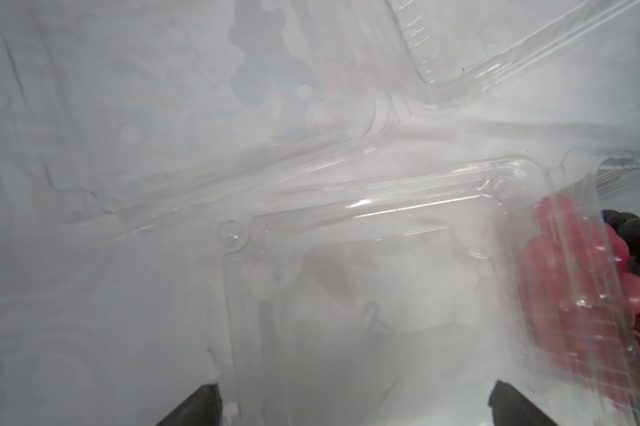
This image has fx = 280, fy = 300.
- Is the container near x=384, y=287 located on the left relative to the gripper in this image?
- no
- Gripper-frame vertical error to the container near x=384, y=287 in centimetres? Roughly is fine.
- up 1 cm
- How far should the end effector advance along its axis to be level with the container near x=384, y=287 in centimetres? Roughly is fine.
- ~5 cm
